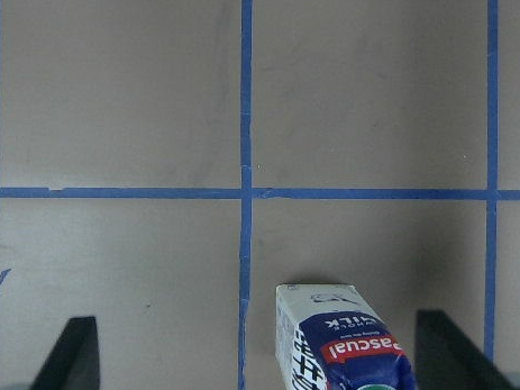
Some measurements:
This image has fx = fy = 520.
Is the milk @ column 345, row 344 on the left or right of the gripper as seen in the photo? right
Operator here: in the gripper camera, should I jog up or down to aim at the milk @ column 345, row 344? down
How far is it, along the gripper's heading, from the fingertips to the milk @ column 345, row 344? 17.6 cm
